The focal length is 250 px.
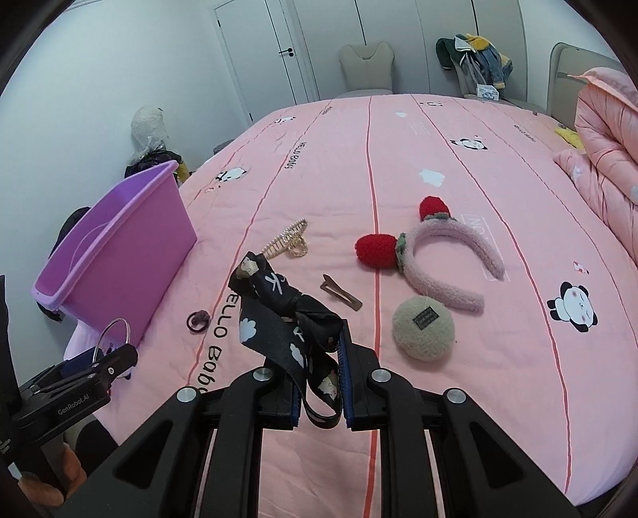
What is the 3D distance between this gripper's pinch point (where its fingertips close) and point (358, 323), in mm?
180

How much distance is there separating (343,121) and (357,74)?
1220mm

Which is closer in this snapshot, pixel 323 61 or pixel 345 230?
pixel 345 230

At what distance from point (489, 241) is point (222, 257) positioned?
478 millimetres

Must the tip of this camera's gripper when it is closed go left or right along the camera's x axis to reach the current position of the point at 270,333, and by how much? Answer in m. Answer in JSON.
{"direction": "left", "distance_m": 0.019}

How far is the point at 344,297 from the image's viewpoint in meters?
0.331

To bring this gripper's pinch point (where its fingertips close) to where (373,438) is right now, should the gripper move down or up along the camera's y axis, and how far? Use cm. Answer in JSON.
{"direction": "down", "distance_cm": 13.3}

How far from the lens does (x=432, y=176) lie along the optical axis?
19.38 inches

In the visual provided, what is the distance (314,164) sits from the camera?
0.624m

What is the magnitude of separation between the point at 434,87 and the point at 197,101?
2337mm

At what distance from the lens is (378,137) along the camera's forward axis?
0.691 metres

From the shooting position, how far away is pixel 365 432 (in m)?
0.209

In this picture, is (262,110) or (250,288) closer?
(250,288)

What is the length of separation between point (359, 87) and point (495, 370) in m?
2.158

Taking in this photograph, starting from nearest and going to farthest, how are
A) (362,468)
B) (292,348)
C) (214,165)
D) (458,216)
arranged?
(292,348) → (362,468) → (458,216) → (214,165)

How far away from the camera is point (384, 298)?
317 millimetres

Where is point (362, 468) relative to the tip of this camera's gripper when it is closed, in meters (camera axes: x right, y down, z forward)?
(0.040, 0.159, 0.053)

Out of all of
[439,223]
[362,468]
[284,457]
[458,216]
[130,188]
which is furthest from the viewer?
[130,188]

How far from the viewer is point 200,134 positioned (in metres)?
2.081

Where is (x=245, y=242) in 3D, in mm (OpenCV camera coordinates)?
(-143, -56, 451)

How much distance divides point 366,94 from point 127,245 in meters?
1.837

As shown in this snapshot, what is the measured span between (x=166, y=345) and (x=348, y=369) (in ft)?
1.190

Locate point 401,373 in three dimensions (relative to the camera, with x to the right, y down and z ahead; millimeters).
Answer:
(90, 113, 244)

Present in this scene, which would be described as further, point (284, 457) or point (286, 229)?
point (286, 229)

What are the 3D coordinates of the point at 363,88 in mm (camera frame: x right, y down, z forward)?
(355, -1521, 1594)

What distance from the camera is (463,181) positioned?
0.463 meters

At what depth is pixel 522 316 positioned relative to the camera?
241 millimetres
